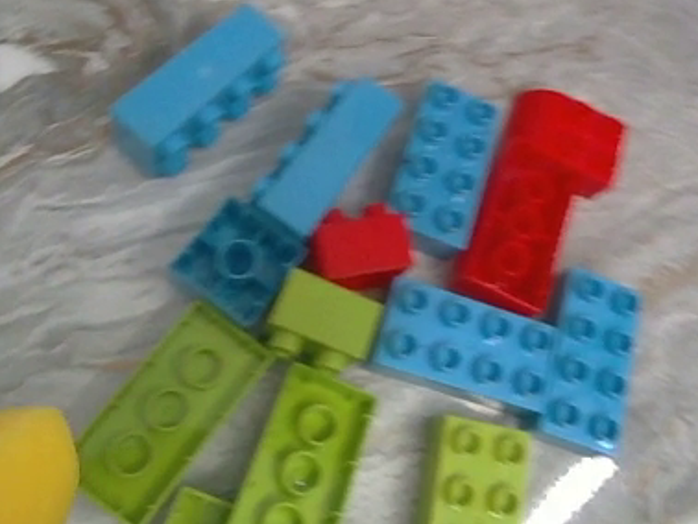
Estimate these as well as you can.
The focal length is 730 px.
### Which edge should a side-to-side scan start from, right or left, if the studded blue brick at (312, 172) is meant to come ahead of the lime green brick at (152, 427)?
right

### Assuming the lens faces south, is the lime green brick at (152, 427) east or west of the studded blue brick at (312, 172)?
east

